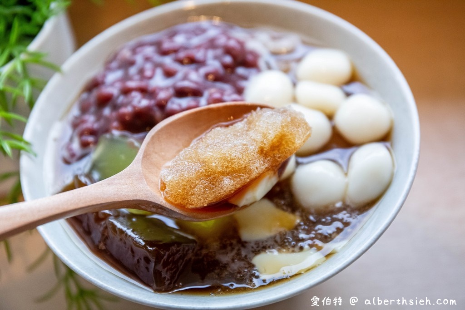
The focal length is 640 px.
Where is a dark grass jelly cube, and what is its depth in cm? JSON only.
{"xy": [150, 249], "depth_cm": 19.3}
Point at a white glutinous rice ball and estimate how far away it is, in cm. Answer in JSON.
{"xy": [368, 173], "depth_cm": 20.9}
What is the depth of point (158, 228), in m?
0.202
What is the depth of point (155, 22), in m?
0.257
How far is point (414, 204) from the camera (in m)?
0.232
